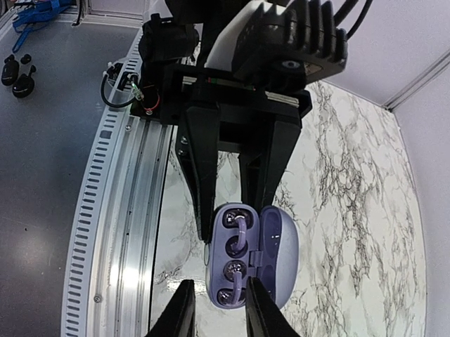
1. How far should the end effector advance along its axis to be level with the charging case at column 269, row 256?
about 2.8 centimetres
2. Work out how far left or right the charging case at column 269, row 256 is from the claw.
right 2.6 centimetres
